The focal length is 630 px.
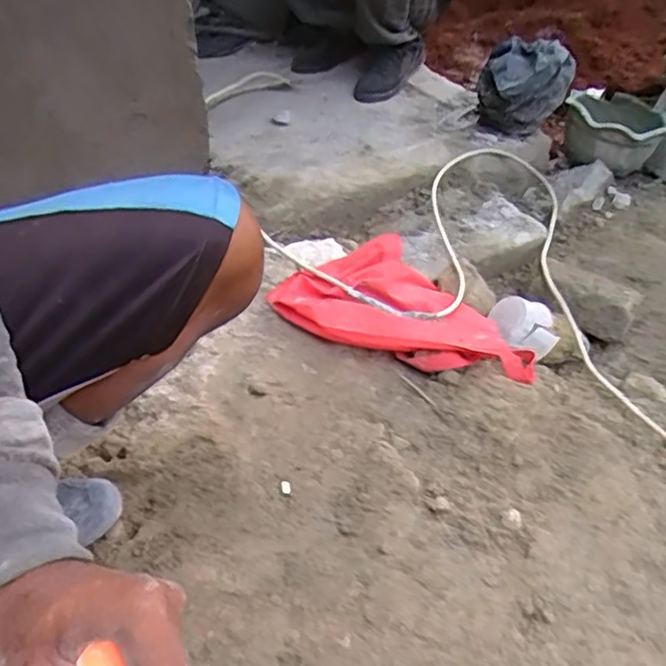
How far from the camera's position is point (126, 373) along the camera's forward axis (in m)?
0.52

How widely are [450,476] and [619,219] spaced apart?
2.620 ft

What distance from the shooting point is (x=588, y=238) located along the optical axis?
4.363 feet

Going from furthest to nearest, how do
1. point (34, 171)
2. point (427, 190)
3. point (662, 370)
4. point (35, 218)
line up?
point (427, 190)
point (662, 370)
point (34, 171)
point (35, 218)

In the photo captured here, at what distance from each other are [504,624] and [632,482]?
31.3cm

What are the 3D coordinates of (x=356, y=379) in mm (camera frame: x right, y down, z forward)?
(35, 71, 955)

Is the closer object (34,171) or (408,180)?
(34,171)

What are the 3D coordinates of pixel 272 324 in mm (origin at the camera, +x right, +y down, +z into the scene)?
(-98, -14, 1019)

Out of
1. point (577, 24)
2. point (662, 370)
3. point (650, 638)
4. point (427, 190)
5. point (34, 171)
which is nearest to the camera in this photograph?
point (650, 638)

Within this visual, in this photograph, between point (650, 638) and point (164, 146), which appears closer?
point (650, 638)

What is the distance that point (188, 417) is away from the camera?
847 millimetres

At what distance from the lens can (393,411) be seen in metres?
0.90

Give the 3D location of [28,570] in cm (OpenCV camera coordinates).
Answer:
(-14.7, 11.5, 30.2)

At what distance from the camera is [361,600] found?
26.81 inches

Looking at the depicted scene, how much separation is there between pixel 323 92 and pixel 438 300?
80.2 cm

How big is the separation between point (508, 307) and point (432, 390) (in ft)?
0.84

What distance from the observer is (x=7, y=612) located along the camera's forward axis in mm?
283

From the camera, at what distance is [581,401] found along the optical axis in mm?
970

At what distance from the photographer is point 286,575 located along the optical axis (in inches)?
27.59

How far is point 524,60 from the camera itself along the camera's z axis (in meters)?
1.30

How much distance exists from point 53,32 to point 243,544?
65.2cm

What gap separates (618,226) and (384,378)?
708mm

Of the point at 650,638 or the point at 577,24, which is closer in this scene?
the point at 650,638
